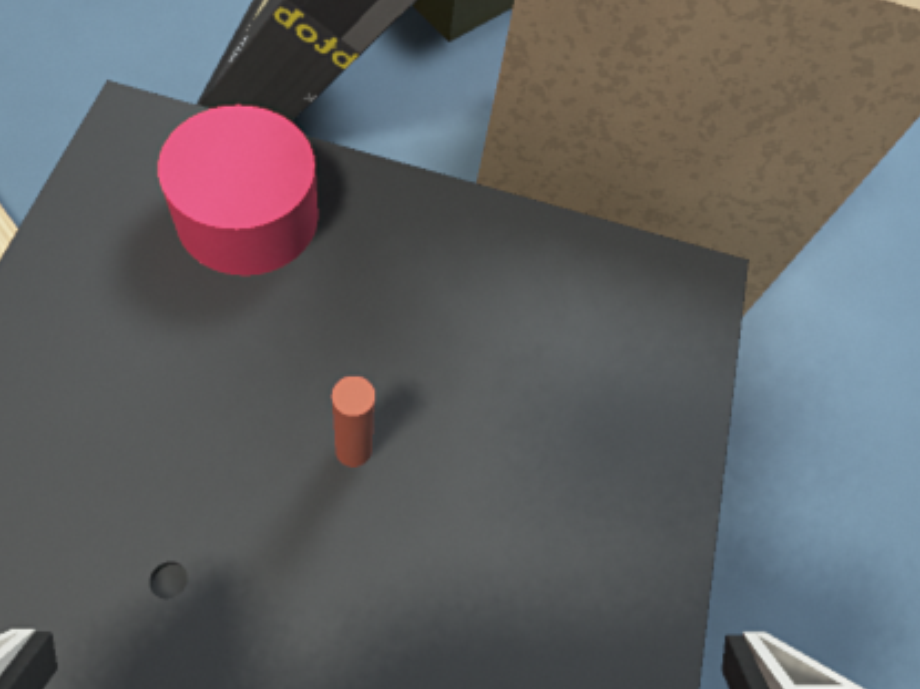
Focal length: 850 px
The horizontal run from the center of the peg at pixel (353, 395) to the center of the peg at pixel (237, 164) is 2.5 inches.
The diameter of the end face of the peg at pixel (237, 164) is 1.3 inches.
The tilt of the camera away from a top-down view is 26 degrees.
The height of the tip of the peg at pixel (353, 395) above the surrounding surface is 1.2 inches.
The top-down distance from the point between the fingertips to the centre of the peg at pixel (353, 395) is 1.8 inches.
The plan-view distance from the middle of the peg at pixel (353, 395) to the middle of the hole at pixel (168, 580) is 1.7 inches.
